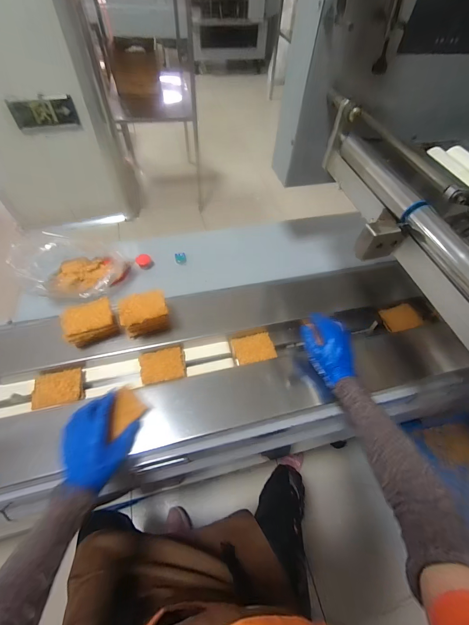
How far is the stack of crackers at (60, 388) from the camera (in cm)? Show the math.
Endpoints: (31, 393), (83, 384)
Actual size: about 10.5 cm
Apparent size = sqrt((83 - 31)^2 + (393 - 384)^2) = 53 px
Focal length: about 280 px
Depth = focal length * actual size / apparent size = 280 * 10.5 / 53 = 55.5 cm
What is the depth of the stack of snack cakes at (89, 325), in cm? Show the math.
Endpoints: (63, 334), (115, 313)
Actual size: about 11.7 cm
Apparent size = sqrt((115 - 63)^2 + (334 - 313)^2) = 56 px
Depth = focal length * actual size / apparent size = 280 * 11.7 / 56 = 58.5 cm
